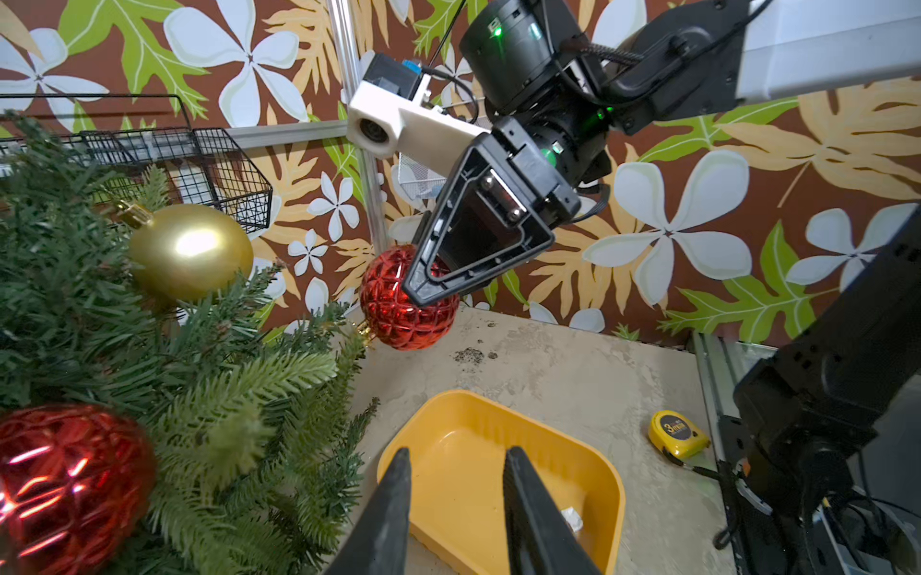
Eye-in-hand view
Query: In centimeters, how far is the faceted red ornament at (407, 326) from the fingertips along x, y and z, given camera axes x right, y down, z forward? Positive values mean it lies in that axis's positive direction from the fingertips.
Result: (-2.5, -3.1, 6.6)
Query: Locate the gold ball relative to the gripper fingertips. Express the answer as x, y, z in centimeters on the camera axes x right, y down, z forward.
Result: (-14.3, -6.8, 7.6)
